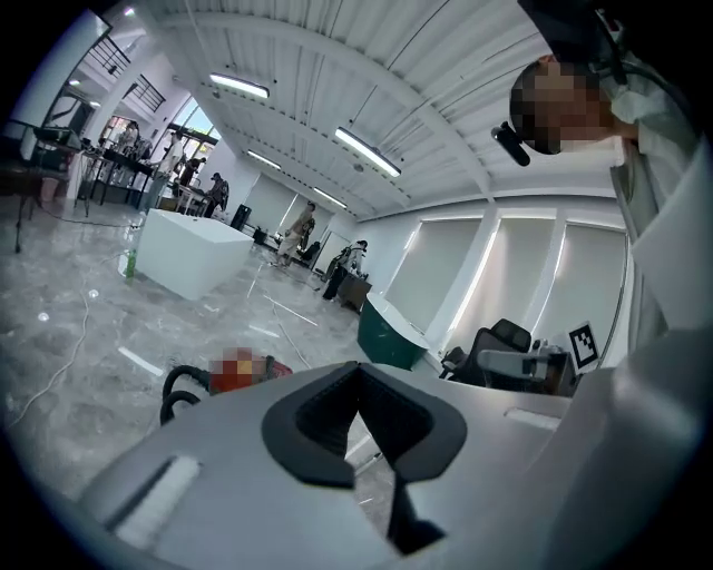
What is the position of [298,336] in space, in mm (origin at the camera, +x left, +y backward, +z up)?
(598, -1653, -576)

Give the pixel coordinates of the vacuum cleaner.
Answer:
(235,372)

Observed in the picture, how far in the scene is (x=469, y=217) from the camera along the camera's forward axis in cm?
238.9

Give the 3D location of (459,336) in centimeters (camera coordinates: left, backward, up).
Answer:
(-134.1, -190.5, -71.2)

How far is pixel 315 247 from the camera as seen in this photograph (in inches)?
184.93

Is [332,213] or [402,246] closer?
[402,246]

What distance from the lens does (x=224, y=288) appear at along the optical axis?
1.652 metres

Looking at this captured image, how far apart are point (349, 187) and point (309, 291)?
3202 millimetres

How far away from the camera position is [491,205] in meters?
1.934

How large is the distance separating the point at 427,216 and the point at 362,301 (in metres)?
2.378

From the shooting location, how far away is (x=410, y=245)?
136.57 inches

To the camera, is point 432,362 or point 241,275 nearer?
point 432,362

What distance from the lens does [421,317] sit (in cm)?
255.9

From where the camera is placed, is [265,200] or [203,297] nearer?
[203,297]

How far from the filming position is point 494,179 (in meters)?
1.726

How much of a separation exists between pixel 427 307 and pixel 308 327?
1828 millimetres

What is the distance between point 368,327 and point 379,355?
403mm

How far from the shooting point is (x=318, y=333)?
1.960m
